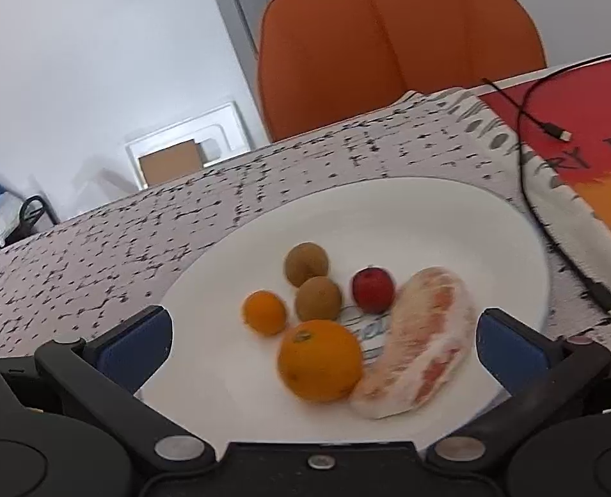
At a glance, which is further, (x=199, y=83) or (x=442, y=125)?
(x=199, y=83)

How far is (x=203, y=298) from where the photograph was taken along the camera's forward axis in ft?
0.922

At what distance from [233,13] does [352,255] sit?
1.521 metres

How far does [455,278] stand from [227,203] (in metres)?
0.264

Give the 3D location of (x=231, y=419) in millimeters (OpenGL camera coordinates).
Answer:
(-36, -83, -219)

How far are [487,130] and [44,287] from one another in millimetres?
447

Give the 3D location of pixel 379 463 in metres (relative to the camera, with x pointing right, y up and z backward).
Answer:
(0.009, -0.028, -0.058)

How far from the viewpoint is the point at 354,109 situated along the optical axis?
2.418 feet

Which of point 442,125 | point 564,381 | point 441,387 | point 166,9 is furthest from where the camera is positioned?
point 166,9

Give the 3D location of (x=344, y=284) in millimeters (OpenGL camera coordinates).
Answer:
(23, -21, -279)

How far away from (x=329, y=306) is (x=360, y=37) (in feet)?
2.025

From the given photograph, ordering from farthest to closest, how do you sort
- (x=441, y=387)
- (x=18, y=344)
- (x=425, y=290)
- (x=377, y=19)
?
1. (x=377, y=19)
2. (x=18, y=344)
3. (x=425, y=290)
4. (x=441, y=387)

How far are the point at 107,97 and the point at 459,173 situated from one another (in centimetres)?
167.8

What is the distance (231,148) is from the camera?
5.853 feet

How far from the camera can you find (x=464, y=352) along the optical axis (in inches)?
7.80

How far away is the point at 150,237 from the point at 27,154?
68.03 inches

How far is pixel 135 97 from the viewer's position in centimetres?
168.3

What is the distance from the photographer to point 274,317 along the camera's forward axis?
258mm

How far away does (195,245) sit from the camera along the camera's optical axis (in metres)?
0.392

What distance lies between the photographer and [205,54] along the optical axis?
1615 millimetres

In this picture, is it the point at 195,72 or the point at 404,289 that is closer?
the point at 404,289

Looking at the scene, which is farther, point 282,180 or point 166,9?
point 166,9

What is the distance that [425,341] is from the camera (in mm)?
200
